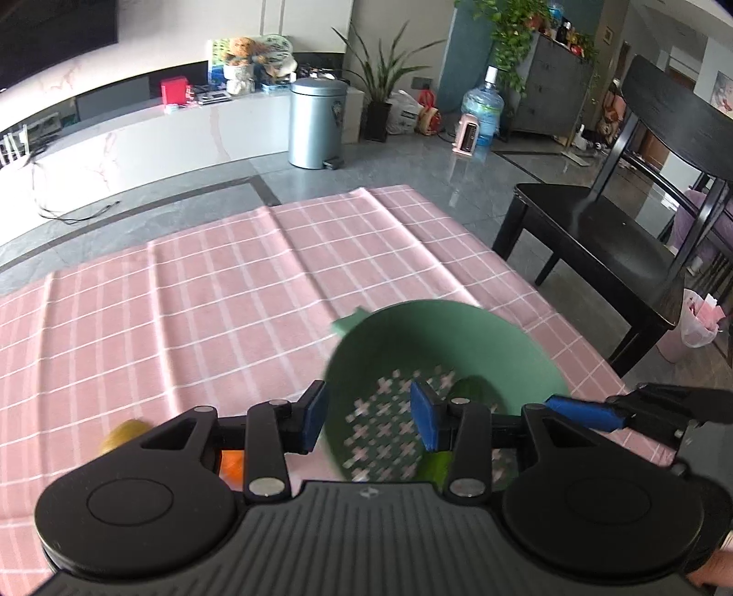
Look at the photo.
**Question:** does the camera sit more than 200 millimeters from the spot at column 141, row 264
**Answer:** Yes.

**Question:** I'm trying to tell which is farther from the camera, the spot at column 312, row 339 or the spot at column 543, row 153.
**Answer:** The spot at column 543, row 153.

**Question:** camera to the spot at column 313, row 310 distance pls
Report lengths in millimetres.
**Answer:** About 366 millimeters.

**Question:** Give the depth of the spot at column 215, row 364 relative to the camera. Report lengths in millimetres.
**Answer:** About 302 millimeters.

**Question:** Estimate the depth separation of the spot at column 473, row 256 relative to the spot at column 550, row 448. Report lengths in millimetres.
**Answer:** About 410 millimeters.

